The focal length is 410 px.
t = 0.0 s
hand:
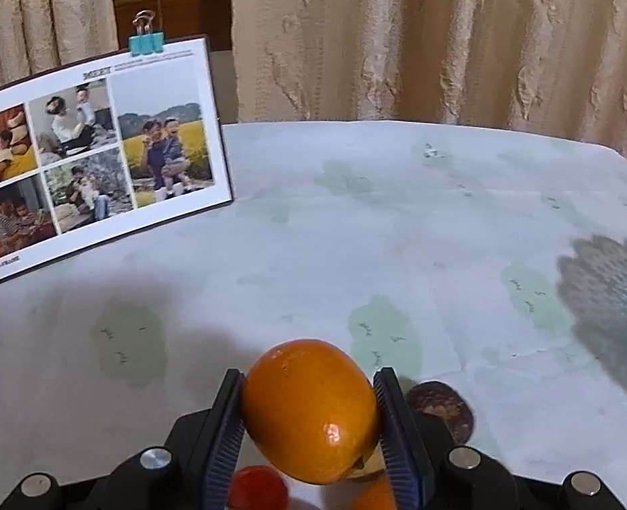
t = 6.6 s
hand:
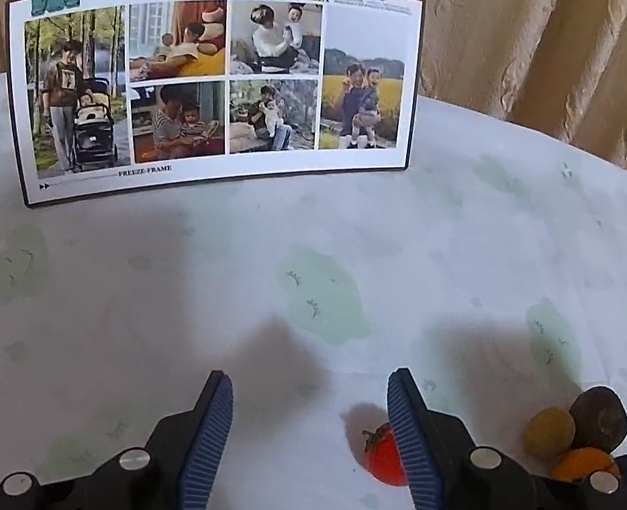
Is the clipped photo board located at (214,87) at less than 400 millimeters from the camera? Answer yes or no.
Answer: yes
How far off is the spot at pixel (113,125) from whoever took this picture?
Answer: 234 millimeters
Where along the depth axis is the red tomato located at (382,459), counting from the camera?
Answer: 150 millimeters
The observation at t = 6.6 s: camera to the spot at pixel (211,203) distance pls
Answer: 264 millimeters
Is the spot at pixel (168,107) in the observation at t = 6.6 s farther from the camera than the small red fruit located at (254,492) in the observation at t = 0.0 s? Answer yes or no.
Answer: yes
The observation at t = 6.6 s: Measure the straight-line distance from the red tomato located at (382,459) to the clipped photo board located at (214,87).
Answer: 235 millimeters
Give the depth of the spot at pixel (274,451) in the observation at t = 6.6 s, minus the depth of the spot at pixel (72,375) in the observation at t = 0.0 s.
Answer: -45 millimeters
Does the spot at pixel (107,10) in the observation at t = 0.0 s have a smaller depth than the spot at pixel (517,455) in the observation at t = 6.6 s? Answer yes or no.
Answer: no
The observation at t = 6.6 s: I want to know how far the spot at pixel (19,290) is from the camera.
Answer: 188 millimeters
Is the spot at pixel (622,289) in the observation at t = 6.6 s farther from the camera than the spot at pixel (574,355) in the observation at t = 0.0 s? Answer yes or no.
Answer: yes
